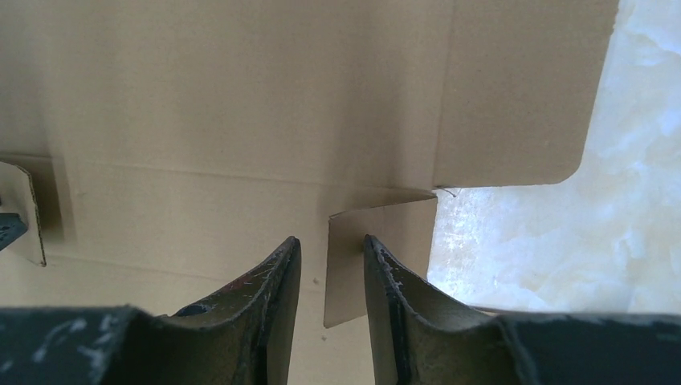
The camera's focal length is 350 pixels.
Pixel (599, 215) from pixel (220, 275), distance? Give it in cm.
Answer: 19.4 cm
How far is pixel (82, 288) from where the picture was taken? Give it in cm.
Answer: The camera is 21.2 cm from pixel (82, 288).
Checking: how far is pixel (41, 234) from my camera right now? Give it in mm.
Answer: 206 mm from the camera.
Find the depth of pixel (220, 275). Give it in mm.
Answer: Depth: 195 mm.
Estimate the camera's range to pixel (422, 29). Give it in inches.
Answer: Maybe 5.9 in.
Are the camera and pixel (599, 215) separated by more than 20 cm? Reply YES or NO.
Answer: NO
